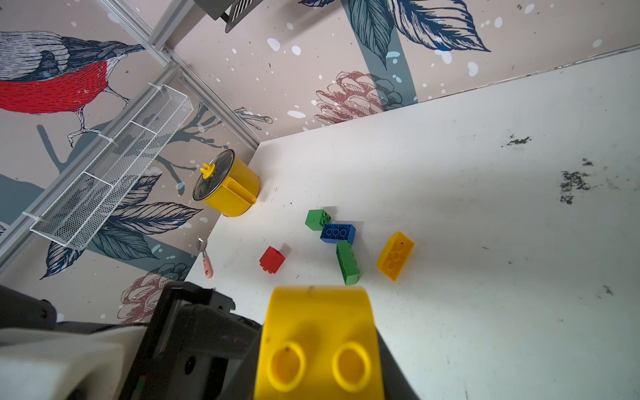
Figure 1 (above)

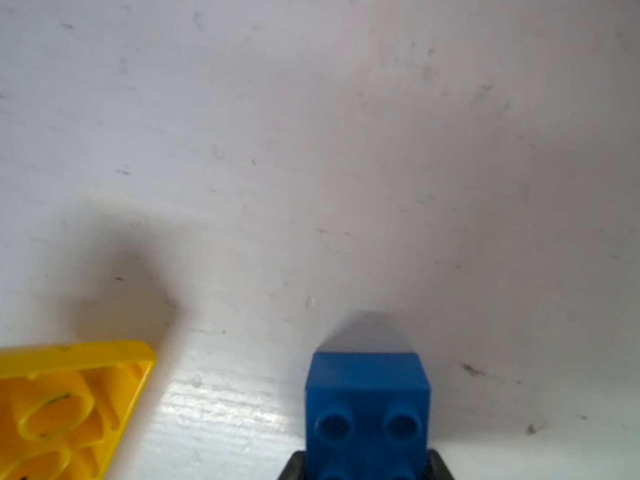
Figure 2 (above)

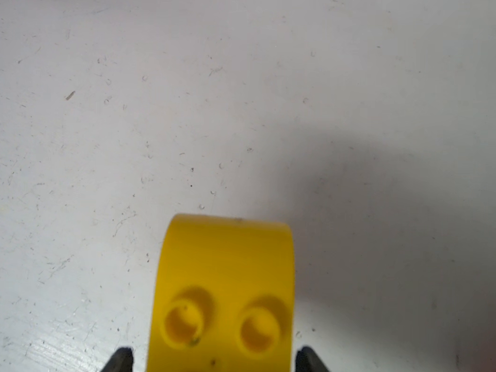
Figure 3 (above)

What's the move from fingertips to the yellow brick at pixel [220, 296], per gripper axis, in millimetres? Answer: right: 1 millimetre, up: 35 millimetres, back: 9 millimetres
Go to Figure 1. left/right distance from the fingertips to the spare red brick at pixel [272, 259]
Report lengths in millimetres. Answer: left: 101 millimetres
